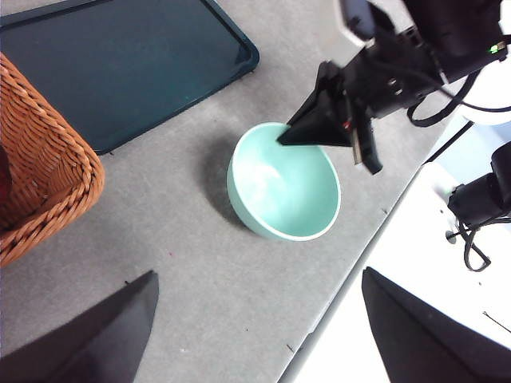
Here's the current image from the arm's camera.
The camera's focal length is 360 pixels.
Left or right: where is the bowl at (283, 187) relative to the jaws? Right.
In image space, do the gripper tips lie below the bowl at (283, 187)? Yes.
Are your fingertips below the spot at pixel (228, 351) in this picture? No.
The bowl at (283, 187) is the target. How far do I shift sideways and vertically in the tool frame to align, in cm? Right by 2.3 cm; down by 6.9 cm.
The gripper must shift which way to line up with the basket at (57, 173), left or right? Left.
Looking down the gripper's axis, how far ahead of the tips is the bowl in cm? 28.3 cm.
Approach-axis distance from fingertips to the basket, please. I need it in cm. 16.0 cm.
